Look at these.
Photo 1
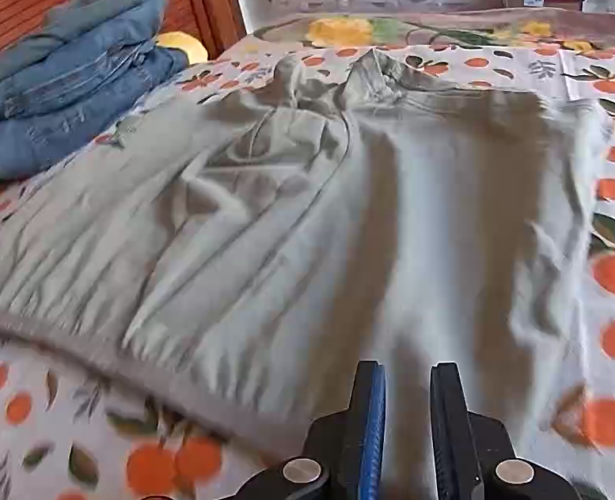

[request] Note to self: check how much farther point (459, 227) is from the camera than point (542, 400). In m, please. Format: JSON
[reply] {"answer_m": 0.073}
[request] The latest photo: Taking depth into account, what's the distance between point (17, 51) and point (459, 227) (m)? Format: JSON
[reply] {"answer_m": 0.445}
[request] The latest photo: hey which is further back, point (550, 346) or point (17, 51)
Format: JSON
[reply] {"answer": "point (17, 51)"}
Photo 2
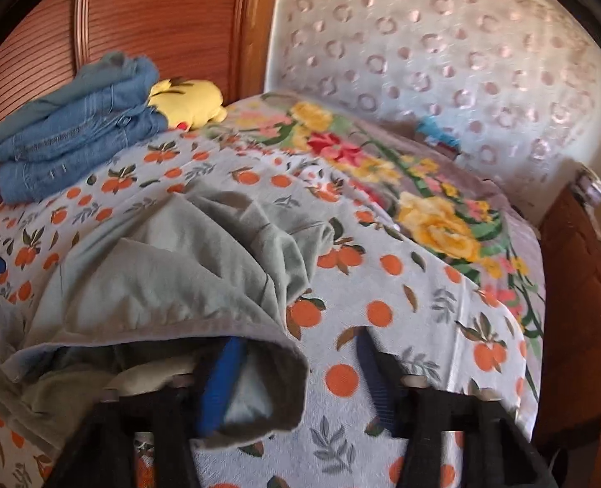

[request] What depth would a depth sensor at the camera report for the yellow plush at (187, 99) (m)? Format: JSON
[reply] {"answer_m": 0.693}
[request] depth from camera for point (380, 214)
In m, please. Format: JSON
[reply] {"answer_m": 0.634}
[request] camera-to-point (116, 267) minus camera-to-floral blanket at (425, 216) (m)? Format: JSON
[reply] {"answer_m": -0.600}
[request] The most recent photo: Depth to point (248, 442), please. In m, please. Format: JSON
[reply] {"answer_m": 0.110}
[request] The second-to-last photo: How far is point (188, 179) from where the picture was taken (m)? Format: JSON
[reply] {"answer_m": 0.305}
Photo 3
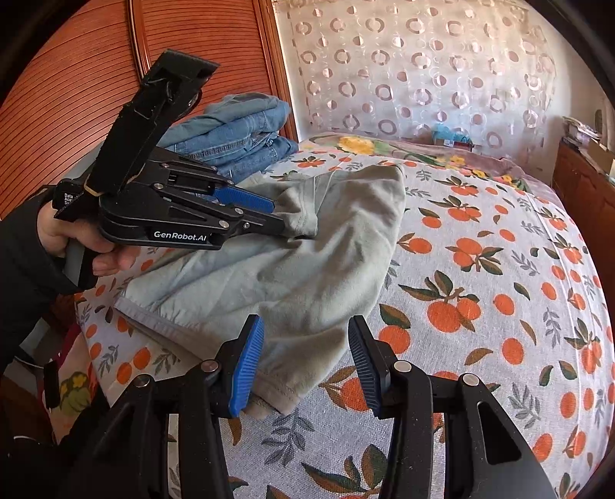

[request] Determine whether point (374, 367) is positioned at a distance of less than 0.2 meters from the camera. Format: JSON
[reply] {"answer": true}
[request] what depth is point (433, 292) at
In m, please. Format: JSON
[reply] {"answer_m": 0.161}
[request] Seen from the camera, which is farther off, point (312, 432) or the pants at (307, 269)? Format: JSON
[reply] {"answer": "pants at (307, 269)"}
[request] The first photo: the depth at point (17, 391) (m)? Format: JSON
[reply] {"answer_m": 0.223}
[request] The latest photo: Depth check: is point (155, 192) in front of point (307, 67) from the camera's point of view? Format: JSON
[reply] {"answer": true}
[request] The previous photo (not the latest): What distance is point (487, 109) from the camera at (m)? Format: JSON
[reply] {"answer_m": 1.219}
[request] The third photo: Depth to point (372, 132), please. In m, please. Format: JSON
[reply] {"answer_m": 1.832}
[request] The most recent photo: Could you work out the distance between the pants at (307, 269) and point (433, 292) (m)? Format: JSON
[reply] {"answer_m": 0.099}
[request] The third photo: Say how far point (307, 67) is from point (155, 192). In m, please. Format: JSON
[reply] {"answer_m": 2.292}
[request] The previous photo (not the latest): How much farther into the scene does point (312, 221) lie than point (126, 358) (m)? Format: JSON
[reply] {"answer_m": 0.121}
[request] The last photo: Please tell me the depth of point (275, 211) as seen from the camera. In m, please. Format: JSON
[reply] {"answer_m": 0.235}
